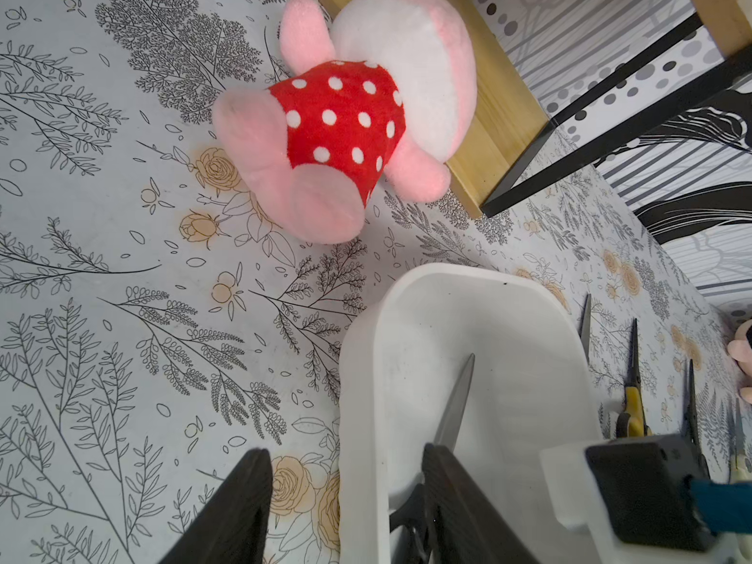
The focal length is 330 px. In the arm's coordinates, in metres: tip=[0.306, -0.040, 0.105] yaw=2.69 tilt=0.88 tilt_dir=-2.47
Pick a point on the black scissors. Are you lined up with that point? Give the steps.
Black scissors: pixel (415, 534)
Spot straight below the gripper: (262, 427)
Offset right in the picture ≈ 0.096 m
Offset up in the picture ≈ -0.061 m
Picture right, in the arm's axes = (cos(yaw), sin(yaw)) = (cos(2.69), sin(2.69)) = (-0.900, 0.436)
Picture up, in the arm's axes = (-sin(yaw), cos(yaw)) = (-0.436, -0.900)
Move = offset right × picture right + offset up × picture up = 0.096 × (-0.900, 0.436) + (-0.061) × (-0.436, -0.900) = (-0.060, 0.097) m
Target = tip + move = (0.306, -0.040) + (-0.060, 0.097) = (0.246, 0.057) m
Length of the move = √((-0.060)² + 0.097²) = 0.114 m
Lined up (within 0.02 m)? 0.114 ≥ 0.02, so no
